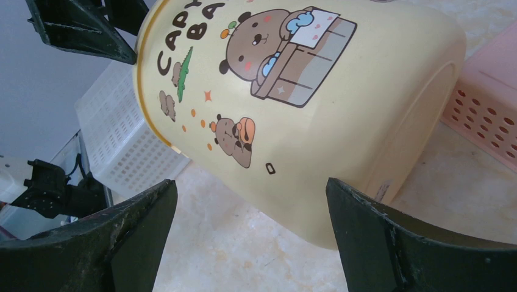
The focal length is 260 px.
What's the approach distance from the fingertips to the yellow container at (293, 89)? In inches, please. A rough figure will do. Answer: 2 in
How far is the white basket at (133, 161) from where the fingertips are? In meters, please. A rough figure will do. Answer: 0.37 m
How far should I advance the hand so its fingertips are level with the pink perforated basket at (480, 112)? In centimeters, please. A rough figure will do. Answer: 10 cm
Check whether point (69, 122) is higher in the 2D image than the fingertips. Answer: Yes
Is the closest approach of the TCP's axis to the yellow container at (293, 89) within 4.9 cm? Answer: Yes
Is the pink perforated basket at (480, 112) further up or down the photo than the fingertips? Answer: Up
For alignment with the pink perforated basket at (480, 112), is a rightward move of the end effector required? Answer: Yes
